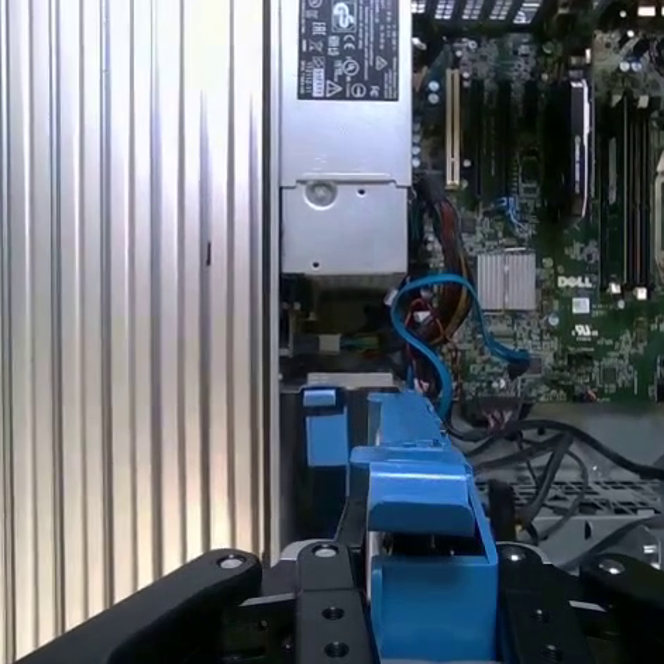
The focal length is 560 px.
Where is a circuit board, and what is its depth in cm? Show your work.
Position in the image: (616, 324)
Edge pixels: (628, 34), (628, 401)
Span in pixels = 401 − 34 = 367 px
Physical span ≈ 27.8 cm
Distance = focal length × physical span / span in pixels = 560 × 27.8 / 367 = 42.4 cm
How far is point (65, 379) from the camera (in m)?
0.433
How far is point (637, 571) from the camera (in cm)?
11.4
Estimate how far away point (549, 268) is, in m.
0.425
